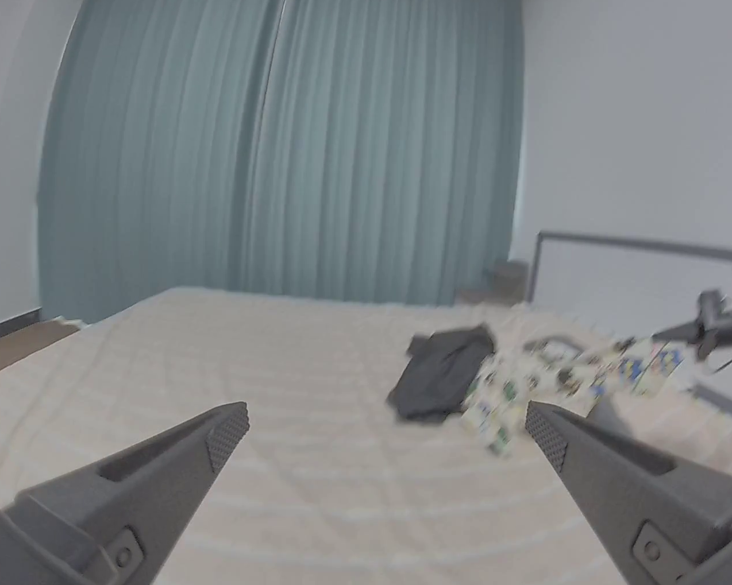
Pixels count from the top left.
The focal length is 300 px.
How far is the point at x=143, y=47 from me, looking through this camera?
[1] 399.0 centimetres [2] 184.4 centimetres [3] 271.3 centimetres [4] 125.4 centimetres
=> 4
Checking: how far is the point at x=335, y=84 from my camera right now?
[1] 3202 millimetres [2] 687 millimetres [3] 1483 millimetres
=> 3
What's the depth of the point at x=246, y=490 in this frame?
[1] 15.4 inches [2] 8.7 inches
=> 1
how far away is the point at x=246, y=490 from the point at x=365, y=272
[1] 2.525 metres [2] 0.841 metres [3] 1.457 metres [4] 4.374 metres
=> 3
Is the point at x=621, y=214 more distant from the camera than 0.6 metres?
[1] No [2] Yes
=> 2
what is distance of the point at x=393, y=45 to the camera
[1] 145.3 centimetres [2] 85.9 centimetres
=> 1
